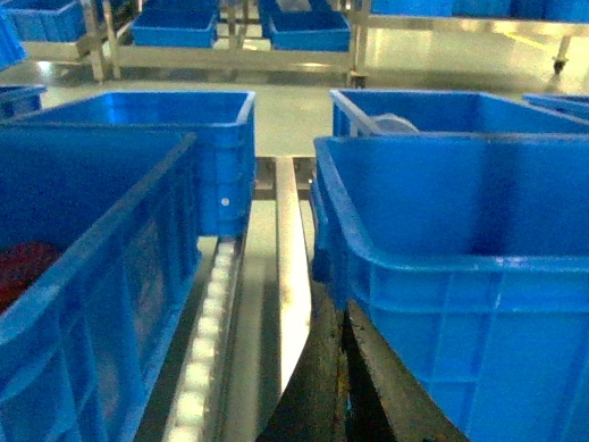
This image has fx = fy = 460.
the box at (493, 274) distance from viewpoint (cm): 24.1
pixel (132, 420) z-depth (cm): 33.2
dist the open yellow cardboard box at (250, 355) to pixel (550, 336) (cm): no open yellow cardboard box visible
